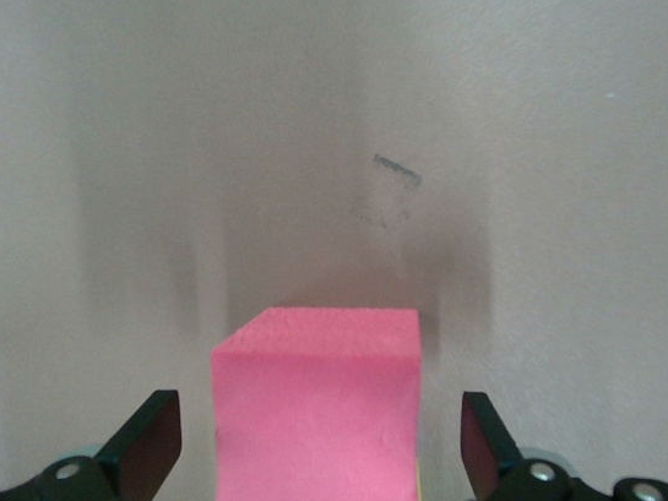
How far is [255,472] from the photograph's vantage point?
0.133 m

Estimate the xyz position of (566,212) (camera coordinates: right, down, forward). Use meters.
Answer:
(0.086, -0.014, 0.172)

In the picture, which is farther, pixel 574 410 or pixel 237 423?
pixel 574 410

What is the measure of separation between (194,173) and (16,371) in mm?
118

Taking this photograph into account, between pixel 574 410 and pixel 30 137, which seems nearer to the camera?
pixel 574 410

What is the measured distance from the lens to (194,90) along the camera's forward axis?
0.617ft

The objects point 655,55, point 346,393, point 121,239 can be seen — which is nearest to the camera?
point 346,393

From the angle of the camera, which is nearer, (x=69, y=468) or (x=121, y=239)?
(x=69, y=468)

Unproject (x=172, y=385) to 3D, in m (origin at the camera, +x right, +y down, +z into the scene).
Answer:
(-0.067, 0.056, 0.201)

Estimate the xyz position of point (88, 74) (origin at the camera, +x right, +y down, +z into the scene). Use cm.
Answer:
(-10.0, -7.2, 19.4)

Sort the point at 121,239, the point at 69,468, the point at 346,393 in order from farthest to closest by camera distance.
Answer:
the point at 121,239
the point at 346,393
the point at 69,468

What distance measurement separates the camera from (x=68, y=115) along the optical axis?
7.74 inches

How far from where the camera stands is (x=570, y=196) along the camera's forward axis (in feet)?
0.562

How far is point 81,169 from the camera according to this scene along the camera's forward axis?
19.8 centimetres

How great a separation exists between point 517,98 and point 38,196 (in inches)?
7.75

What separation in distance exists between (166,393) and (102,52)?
139 millimetres

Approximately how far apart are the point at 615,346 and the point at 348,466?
0.113 meters

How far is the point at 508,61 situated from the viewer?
6.70 inches

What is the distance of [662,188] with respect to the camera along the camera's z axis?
6.54 inches

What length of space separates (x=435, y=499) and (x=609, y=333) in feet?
0.307

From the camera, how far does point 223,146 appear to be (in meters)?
0.188

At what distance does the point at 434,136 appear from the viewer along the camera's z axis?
176 millimetres

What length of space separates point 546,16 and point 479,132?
0.156ft
